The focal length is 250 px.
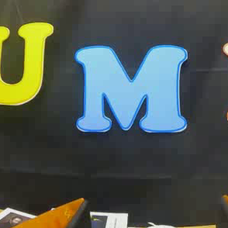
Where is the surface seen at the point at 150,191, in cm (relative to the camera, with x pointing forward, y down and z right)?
(84.6, 31.4, 12.1)

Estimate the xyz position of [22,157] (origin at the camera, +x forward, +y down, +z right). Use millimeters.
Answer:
(918, 191, -354)

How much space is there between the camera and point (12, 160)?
3.039ft

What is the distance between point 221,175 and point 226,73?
40.0 centimetres

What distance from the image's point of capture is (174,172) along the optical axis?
82.4cm

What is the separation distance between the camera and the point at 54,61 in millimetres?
864

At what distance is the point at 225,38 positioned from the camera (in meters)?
0.748

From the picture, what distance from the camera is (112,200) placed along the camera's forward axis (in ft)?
2.868

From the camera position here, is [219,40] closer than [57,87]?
Yes

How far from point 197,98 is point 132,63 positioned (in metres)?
0.250

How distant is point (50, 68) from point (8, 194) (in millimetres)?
605

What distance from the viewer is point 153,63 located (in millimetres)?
806

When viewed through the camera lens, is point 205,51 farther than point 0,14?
No

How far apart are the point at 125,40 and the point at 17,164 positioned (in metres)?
0.659

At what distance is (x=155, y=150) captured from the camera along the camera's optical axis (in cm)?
83.0

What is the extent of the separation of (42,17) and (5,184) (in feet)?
2.473

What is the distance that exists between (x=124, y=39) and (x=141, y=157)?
45.9 cm

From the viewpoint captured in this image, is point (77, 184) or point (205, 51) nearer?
point (205, 51)

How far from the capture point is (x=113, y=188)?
87.0 centimetres

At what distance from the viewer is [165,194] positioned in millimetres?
837

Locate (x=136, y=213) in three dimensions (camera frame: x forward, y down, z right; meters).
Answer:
(0.862, 0.417, 0.071)
